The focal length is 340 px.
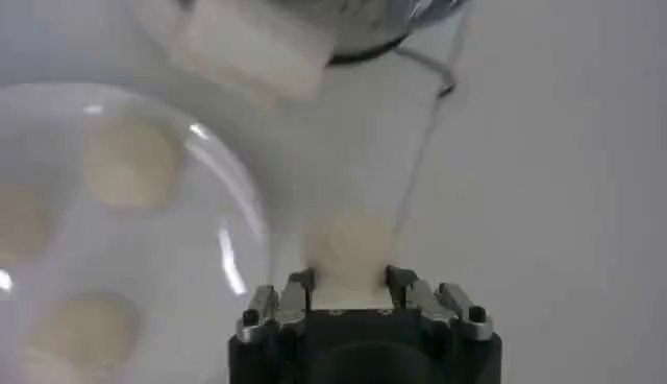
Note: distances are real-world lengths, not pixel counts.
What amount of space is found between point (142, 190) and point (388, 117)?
0.947 ft

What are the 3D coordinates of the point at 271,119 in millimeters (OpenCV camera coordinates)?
(-69, -83, 363)

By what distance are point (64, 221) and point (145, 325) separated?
113 mm

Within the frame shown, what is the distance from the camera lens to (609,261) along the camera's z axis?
510 mm

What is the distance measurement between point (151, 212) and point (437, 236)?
31.6 centimetres

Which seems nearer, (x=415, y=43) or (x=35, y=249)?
(x=35, y=249)

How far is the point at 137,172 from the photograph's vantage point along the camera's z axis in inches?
11.96

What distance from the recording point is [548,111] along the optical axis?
44.2cm

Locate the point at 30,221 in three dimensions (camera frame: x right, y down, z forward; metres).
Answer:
(-0.247, 0.020, 0.272)

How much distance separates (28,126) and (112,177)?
69 mm

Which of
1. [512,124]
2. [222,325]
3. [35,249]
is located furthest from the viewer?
[512,124]

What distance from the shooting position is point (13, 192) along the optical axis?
0.876 feet

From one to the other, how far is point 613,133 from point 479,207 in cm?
26.2

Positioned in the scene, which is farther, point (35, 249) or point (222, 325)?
point (222, 325)

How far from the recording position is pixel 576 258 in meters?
0.484

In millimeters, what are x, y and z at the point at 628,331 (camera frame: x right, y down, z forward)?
(464, 212, 532)

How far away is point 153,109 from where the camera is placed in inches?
11.87

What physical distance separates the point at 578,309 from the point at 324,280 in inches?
18.53

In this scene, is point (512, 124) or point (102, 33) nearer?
point (102, 33)

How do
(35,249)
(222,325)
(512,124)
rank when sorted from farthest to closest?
(512,124)
(222,325)
(35,249)

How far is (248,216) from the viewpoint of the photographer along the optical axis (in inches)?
13.76

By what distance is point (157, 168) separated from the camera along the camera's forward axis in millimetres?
311

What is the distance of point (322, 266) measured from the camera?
21.3 cm
